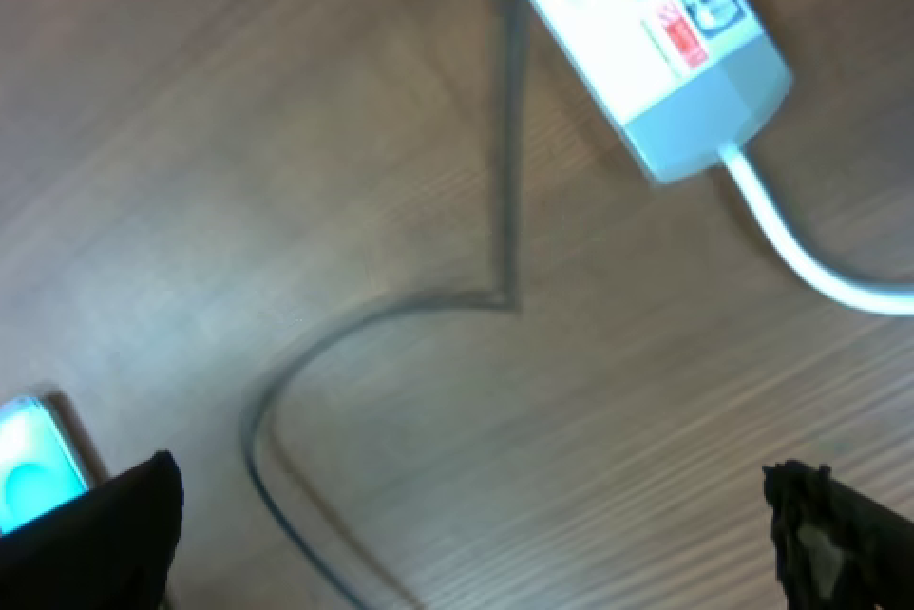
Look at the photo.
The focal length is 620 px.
**Question:** How far ahead of your fingertips is the phone, counting only the way the gripper faces? Report lengths in cm.
**Answer:** 18.4cm

**Question:** How far must I translate sideways so my jaws align with the phone? Report lengths in cm.
**Answer:** Left 25.1cm

